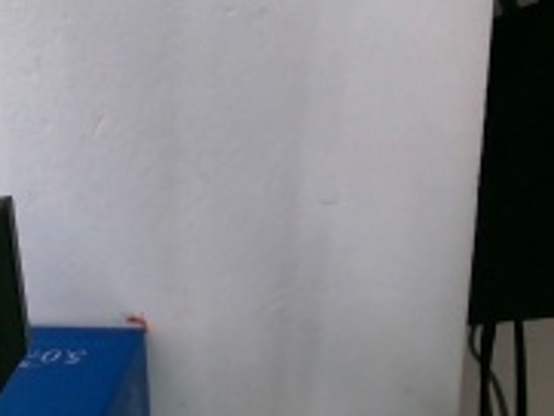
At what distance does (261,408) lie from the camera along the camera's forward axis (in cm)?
31.0

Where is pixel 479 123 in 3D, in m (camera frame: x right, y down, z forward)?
(0.083, -0.034, 0.274)

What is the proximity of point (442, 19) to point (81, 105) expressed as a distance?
0.150 m

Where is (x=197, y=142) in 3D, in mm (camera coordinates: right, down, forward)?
(-33, -27, 277)

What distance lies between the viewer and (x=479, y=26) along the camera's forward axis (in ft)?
0.864

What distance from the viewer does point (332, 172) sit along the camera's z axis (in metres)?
0.280

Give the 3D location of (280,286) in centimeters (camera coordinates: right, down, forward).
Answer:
(0.1, 3.4, 29.4)

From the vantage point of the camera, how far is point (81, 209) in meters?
0.285

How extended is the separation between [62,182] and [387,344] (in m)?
0.160

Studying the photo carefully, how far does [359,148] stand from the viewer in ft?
0.908

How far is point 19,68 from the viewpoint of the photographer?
269 mm

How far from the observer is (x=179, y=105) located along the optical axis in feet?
0.895

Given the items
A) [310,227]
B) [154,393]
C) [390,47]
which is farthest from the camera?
[154,393]

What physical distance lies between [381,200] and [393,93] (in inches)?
1.77

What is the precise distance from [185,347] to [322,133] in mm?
115

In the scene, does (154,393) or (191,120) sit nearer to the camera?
(191,120)

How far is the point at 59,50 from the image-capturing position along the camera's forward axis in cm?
26.7

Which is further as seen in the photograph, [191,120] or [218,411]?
[218,411]

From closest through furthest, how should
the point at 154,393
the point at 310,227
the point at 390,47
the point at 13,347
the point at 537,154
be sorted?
the point at 13,347 → the point at 390,47 → the point at 310,227 → the point at 154,393 → the point at 537,154

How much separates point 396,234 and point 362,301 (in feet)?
0.112

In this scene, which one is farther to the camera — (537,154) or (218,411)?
(537,154)

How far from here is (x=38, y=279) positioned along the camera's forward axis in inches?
11.57

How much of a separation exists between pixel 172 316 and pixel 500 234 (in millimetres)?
206
